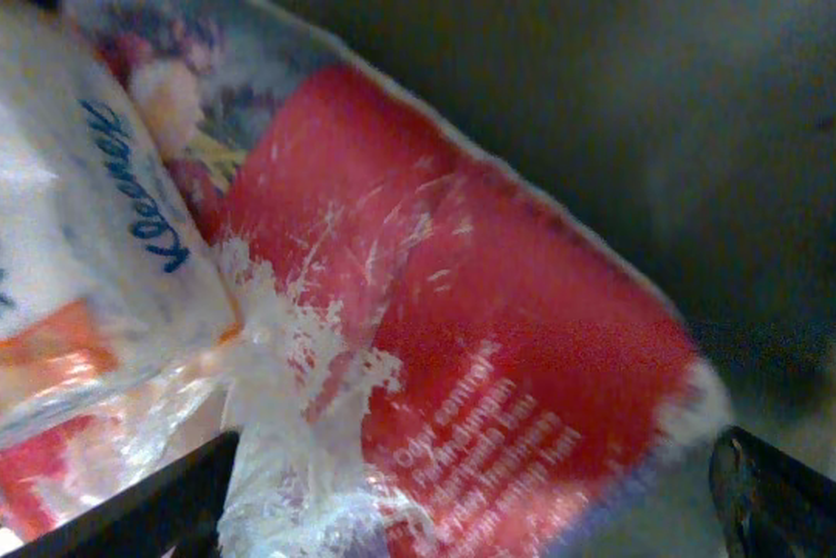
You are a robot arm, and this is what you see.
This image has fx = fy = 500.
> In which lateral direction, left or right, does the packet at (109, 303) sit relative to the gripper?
left
